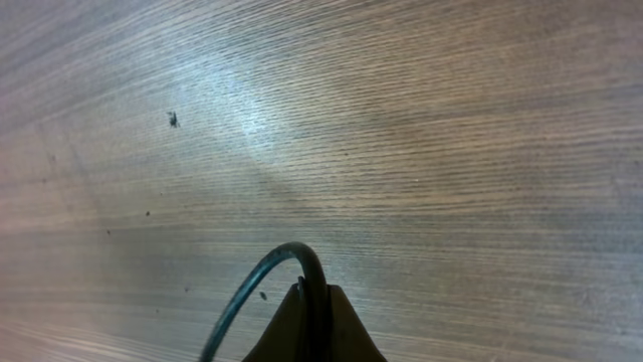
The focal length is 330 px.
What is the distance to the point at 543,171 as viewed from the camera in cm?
15.6

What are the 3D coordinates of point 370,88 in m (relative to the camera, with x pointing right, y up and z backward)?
(0.028, 0.049, -0.175)

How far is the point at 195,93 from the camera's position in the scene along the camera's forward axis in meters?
0.22

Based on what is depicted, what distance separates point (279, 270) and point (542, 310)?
0.16 metres

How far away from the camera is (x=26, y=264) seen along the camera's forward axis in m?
0.36

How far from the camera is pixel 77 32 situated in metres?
0.24

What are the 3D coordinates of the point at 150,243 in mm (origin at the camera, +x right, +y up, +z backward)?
(-142, -54, -273)

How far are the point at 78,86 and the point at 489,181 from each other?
11.80 inches

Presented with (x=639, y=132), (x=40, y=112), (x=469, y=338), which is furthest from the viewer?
(x=40, y=112)

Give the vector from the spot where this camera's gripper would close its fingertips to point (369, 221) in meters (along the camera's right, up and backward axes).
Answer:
(0.031, 0.010, -0.102)

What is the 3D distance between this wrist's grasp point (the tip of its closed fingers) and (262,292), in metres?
0.16

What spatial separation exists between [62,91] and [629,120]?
0.37 m

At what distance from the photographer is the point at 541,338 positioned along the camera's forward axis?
0.18 meters

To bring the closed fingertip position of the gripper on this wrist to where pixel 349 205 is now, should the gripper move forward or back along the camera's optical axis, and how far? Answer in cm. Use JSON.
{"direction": "forward", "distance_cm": 10.3}

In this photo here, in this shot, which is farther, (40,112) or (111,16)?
(40,112)

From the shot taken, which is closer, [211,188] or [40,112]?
[211,188]

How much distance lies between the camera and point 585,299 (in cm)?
16.5

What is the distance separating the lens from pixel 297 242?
0.22 meters

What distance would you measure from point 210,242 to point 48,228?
0.20 metres

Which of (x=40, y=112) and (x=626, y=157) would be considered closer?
(x=626, y=157)

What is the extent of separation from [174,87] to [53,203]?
0.648 ft

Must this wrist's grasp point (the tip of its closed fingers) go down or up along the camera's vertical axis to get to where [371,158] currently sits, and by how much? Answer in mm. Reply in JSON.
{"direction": "up", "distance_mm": 47}

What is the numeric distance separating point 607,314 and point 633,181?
0.228 ft

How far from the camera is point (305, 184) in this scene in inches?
8.07

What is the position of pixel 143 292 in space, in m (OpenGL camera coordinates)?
(-0.160, -0.102, -0.295)

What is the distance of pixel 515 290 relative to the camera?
17.6 centimetres

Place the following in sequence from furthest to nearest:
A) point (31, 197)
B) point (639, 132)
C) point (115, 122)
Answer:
point (31, 197) → point (115, 122) → point (639, 132)
